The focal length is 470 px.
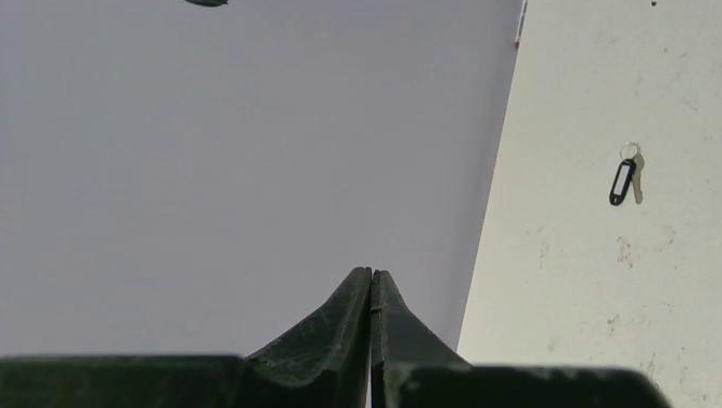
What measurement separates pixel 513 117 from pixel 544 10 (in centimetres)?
18.1

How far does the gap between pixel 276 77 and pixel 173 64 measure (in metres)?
0.154

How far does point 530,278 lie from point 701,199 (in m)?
0.253

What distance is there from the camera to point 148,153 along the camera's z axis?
0.711m

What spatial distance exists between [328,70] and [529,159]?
35.7 centimetres

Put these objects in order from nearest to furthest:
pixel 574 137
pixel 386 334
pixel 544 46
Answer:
1. pixel 386 334
2. pixel 574 137
3. pixel 544 46

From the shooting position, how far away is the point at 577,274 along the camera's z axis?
1.593 feet

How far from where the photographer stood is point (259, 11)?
2.528ft

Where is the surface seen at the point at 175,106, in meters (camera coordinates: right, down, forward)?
(-0.279, -0.147, 0.726)

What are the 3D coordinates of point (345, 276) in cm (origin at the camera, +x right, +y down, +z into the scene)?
(-2.4, 11.8, 75.7)

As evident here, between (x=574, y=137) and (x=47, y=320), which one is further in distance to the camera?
(x=47, y=320)

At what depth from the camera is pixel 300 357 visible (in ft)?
0.252

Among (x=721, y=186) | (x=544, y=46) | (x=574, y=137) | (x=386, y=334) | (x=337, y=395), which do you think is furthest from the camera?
(x=544, y=46)

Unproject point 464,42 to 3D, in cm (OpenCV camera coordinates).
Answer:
(18.9, -29.3, 84.5)

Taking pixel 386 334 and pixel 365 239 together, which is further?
pixel 365 239

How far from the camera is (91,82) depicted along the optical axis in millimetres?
703

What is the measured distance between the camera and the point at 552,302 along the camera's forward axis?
20.33 inches

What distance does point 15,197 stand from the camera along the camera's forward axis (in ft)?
2.193

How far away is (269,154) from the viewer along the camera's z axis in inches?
29.53

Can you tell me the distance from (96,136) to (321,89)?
34.2cm

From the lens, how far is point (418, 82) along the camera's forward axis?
0.818m

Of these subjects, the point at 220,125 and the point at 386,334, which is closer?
the point at 386,334

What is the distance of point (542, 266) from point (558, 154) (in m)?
0.150
